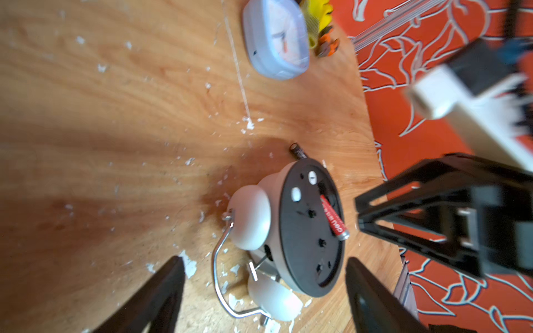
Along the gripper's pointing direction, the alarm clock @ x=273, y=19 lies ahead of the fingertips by 0.209 m.
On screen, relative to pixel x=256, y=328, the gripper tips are higher.
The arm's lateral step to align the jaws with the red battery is 0.073 m to the right.
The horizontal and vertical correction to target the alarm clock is 0.004 m to the right and 0.129 m up.
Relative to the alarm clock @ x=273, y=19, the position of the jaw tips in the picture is lower.
